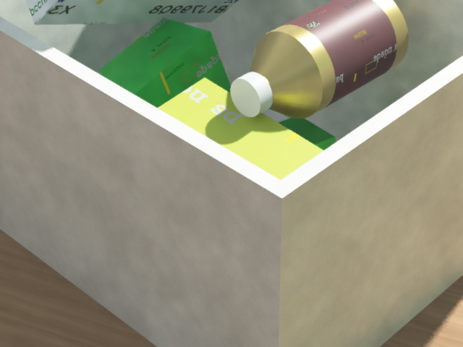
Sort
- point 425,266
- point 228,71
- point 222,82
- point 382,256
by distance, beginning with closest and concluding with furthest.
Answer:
point 382,256 → point 425,266 → point 222,82 → point 228,71

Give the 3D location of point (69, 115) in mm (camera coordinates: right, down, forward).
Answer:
(-114, -41, 808)

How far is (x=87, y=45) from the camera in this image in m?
1.064

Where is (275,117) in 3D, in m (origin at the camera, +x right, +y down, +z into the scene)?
(0.043, -0.054, 1.105)

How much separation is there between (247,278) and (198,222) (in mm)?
49

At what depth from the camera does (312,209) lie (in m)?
0.706

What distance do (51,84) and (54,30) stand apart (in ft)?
0.756

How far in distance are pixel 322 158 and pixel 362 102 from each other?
32.7cm

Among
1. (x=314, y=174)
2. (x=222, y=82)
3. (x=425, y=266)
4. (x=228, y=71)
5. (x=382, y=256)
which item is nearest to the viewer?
(x=314, y=174)

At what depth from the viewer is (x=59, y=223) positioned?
0.900 metres

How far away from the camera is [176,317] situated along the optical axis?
83.5 centimetres

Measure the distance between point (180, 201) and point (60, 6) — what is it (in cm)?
22.6

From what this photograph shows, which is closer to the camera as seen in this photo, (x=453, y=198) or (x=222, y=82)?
(x=453, y=198)

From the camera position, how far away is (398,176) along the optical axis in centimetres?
77.2

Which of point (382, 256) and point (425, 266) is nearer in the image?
point (382, 256)

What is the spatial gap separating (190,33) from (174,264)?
24.2 cm

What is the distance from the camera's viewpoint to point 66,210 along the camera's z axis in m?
0.881

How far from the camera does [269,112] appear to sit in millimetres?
1112

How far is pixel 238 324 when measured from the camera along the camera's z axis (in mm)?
777

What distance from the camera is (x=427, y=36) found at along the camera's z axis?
0.928 metres

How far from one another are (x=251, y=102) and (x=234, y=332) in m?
0.165

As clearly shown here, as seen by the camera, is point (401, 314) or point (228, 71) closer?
point (401, 314)

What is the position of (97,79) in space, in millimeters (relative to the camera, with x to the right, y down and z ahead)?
(-90, -63, 772)
